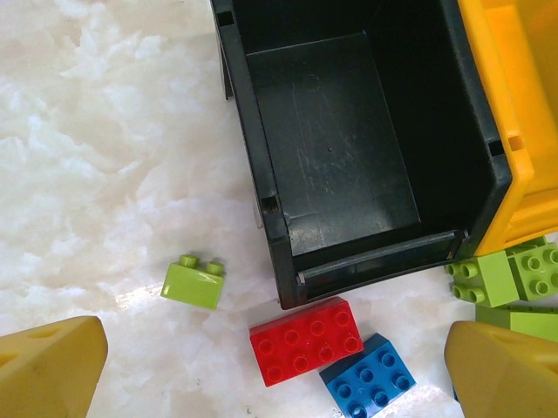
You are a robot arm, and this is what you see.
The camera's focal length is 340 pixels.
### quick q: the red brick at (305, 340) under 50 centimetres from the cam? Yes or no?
yes

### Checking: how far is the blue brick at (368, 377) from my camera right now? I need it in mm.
roughly 206 millimetres

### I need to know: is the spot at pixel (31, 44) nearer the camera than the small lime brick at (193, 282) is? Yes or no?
no

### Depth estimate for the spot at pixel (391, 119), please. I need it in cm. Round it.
roughly 24 centimetres

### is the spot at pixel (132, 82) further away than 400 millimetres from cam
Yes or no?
no

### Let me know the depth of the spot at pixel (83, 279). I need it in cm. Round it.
roughly 22 centimetres

